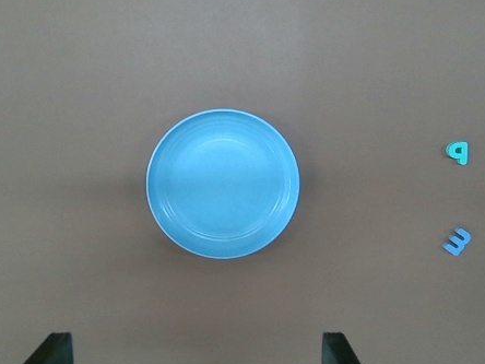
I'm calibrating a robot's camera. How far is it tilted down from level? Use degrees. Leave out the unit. 78
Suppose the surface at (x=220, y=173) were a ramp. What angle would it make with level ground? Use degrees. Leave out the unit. 2
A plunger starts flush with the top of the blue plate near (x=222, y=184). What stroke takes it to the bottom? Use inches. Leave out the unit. 0.7
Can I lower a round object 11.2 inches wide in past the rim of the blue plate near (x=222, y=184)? No.
